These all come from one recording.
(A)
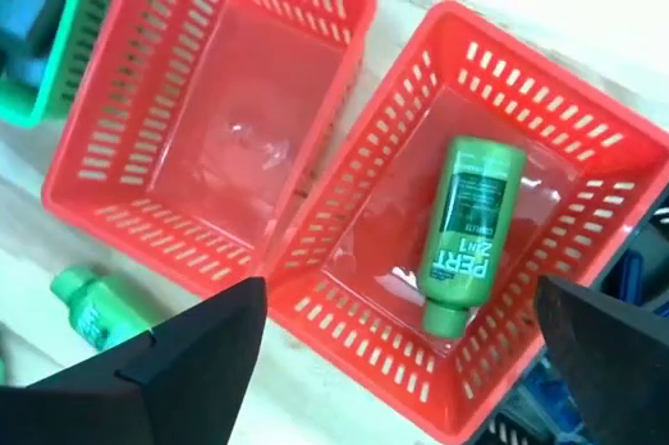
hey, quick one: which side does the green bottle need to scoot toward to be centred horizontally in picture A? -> left
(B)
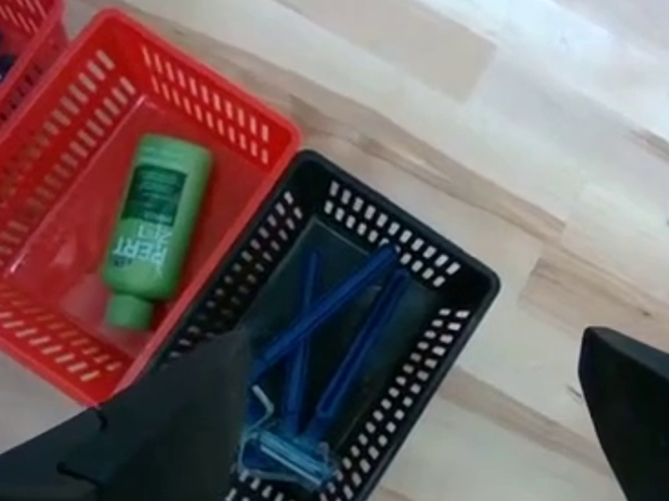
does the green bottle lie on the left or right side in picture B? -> left
